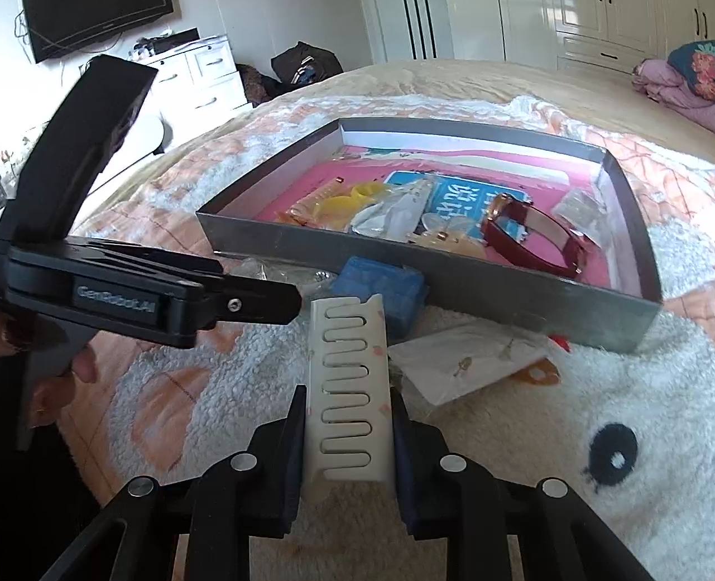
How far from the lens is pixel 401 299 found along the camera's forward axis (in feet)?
0.523

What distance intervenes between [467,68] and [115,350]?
4.281 feet

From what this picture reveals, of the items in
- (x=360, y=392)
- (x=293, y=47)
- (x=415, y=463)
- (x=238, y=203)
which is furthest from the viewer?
(x=293, y=47)

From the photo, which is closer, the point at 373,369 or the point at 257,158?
the point at 373,369

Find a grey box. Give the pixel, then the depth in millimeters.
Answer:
(490,286), 156 millimeters

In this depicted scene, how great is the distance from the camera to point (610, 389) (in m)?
0.125

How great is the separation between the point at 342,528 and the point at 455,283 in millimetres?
122

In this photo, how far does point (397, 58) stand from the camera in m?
2.874

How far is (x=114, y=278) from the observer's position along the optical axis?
0.089 meters

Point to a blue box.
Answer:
[383, 286]

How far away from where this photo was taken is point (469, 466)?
0.071 meters

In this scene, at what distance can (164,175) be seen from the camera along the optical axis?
475 millimetres

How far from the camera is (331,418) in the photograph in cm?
10.1

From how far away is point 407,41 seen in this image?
2.695 meters

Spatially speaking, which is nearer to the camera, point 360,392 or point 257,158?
point 360,392

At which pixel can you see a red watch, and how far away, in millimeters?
[534, 236], 214 millimeters

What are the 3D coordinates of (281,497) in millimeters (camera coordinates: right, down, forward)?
(-17, 45, 64)

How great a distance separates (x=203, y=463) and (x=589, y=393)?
0.182 meters

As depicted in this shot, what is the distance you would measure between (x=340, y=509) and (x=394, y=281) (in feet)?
0.348

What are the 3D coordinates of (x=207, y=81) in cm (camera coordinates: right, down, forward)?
(-69.9, -101.5, 130.1)

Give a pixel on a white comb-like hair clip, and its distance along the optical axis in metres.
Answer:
(350, 386), 0.109 metres
